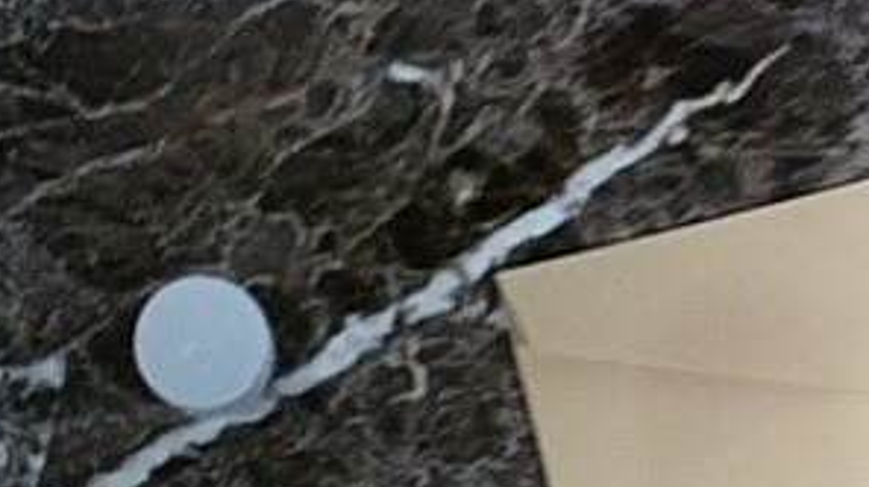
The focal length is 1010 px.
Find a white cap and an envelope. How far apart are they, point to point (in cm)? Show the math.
White cap: pixel (206, 344), depth ~ 16.8 cm
Envelope: pixel (846, 423), depth ~ 19.5 cm
Gap in the image plane ~ 13.1 cm
Depth gap = 19.5 - 16.8 = 2.7 cm
Total distance = sqrt(gap in the image plane**2 + depth gap**2) = sqrt(13.1**2 + 2.7**2) = 13.4 cm
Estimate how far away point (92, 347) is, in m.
0.187
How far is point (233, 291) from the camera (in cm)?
17.1
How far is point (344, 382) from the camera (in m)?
0.190
